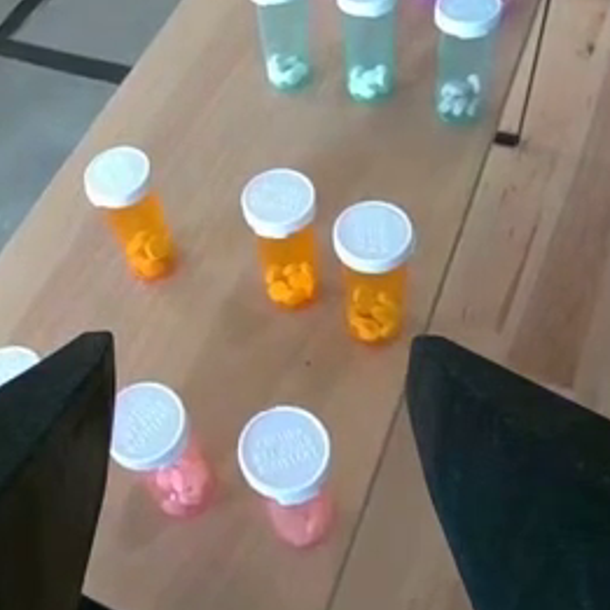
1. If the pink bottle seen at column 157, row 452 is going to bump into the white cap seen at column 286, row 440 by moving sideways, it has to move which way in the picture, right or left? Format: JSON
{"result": "right"}
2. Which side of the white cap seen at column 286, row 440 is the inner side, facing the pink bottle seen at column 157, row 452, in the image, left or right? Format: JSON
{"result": "left"}
